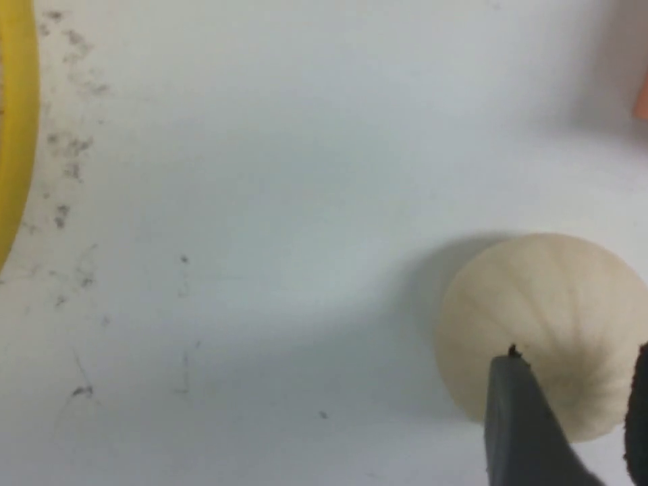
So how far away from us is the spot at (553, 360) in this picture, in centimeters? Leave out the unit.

12.7

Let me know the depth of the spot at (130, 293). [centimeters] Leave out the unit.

18.3

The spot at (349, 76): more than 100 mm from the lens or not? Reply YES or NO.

YES

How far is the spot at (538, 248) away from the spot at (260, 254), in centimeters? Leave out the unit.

7.6

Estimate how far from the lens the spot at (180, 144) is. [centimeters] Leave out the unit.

17.2

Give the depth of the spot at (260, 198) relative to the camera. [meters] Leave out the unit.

0.171

